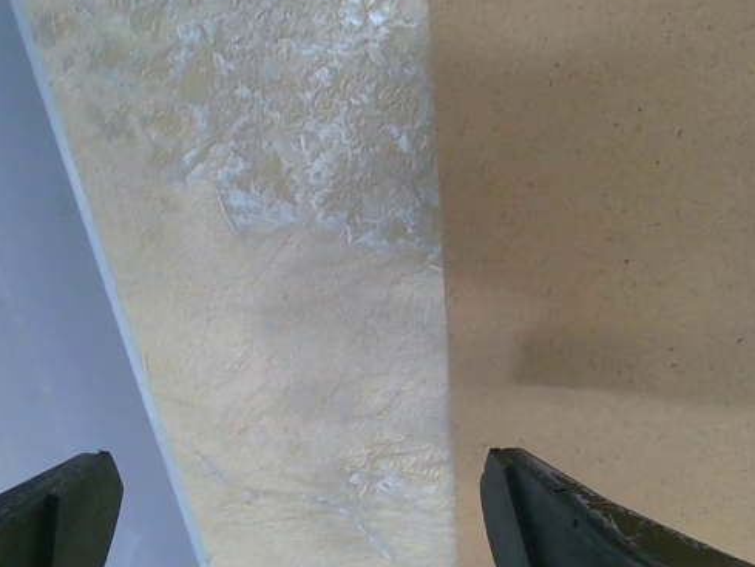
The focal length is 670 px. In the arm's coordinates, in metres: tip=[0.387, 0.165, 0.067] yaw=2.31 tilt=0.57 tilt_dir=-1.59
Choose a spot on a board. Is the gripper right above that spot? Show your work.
Board: at (723, 207)
Spot straight below the gripper: (382, 372)
Error right in the picture ≈ 0.073 m
Error up in the picture ≈ 0.055 m
Picture right, in the arm's axes = (cos(yaw), sin(yaw)) = (cos(2.31), sin(2.31)) = (-0.674, 0.739)
Picture up, in the arm's axes = (-sin(yaw), cos(yaw)) = (-0.739, -0.674)
Move = error right · picture right + error up · picture up = 0.073 · (-0.674, 0.739) + 0.055 · (-0.739, -0.674) = (-0.090, 0.017) m
New position = tip + move = (0.387, 0.165) + (-0.090, 0.017) = (0.297, 0.182) m
Distance to move = √((-0.090)² + 0.017²) = 0.092 m
Lined up (within 0.02 m)? 0.092 ≥ 0.02, so no
